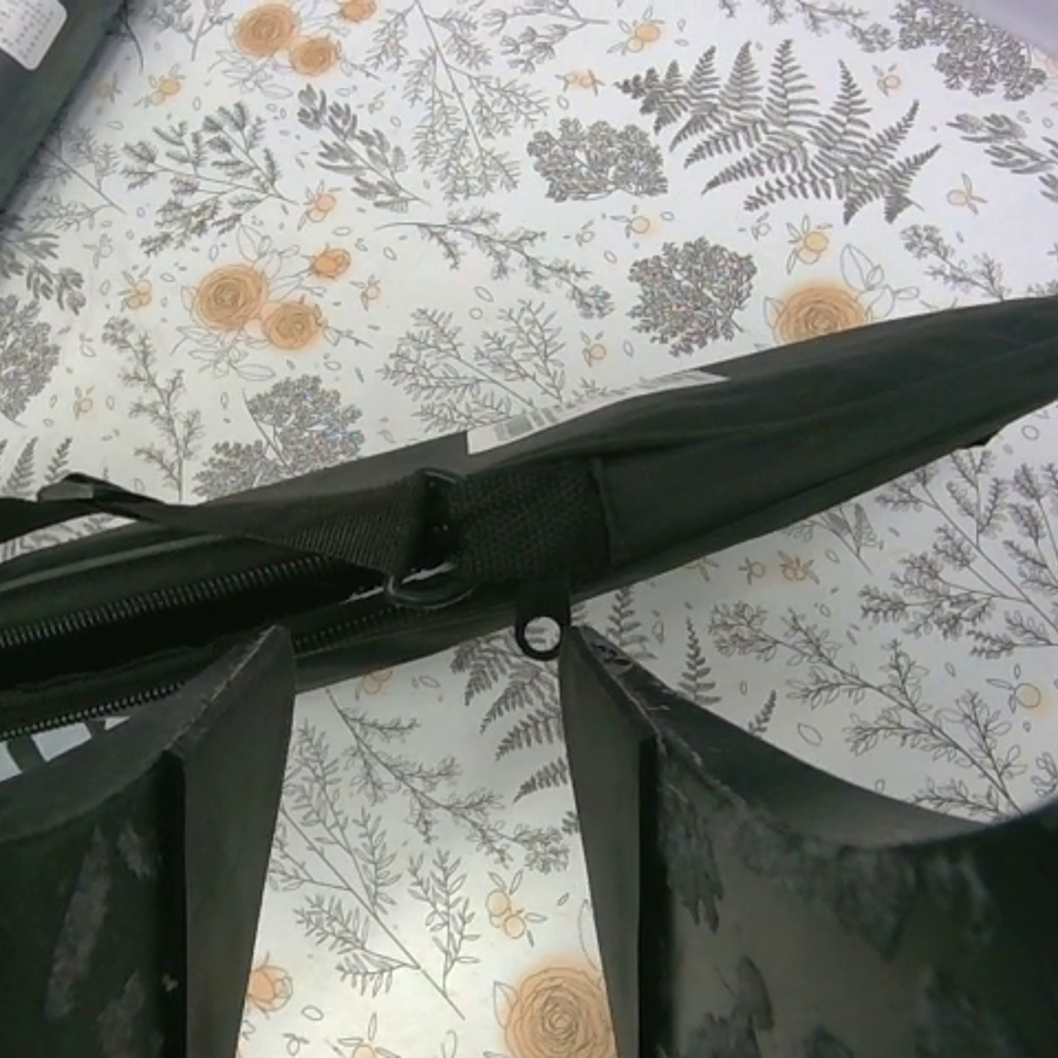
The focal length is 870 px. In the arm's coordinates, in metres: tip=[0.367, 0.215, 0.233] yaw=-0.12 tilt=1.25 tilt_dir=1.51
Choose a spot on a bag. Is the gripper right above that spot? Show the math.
Bag: at (393, 556)
Where the gripper would land: (513, 778)
Offset right in the image: about -0.004 m
Offset up in the image: about 0.016 m
Image right, in the arm's axes = (cos(yaw), sin(yaw)) = (cos(-0.12), sin(-0.12)) = (0.993, -0.120)
Image up, in the arm's axes = (-sin(yaw), cos(yaw)) = (0.120, 0.993)
Move = offset right * image right + offset up * image up = -0.004 * (0.993, -0.120) + 0.016 * (0.120, 0.993) = (-0.002, 0.016) m
Target = tip + move = (0.367, 0.215) + (-0.002, 0.016) = (0.365, 0.231) m
Length of the move = sqrt((-0.002)^2 + 0.016^2) = 0.016 m
Lined up (within 0.02 m)? 0.016 < 0.02, so yes
